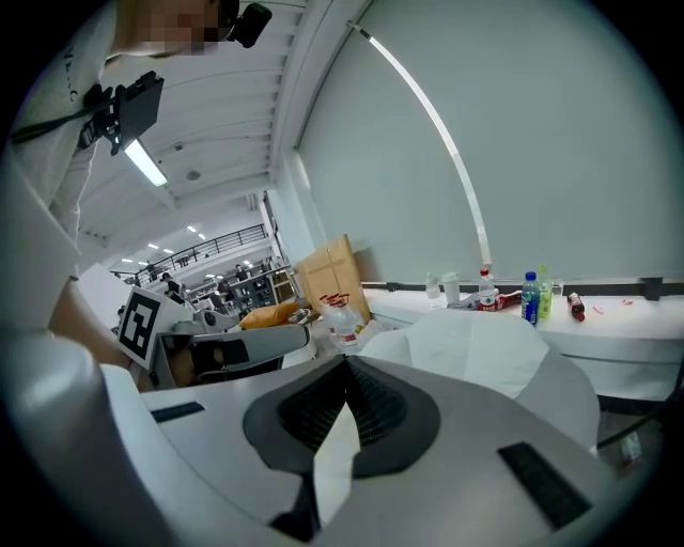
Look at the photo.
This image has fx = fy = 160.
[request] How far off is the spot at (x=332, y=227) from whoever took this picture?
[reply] ~1.98 m
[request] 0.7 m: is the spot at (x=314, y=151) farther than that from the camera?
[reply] yes
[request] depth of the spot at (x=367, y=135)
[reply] ~1.01 m
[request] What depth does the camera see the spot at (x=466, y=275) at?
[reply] ~0.81 m
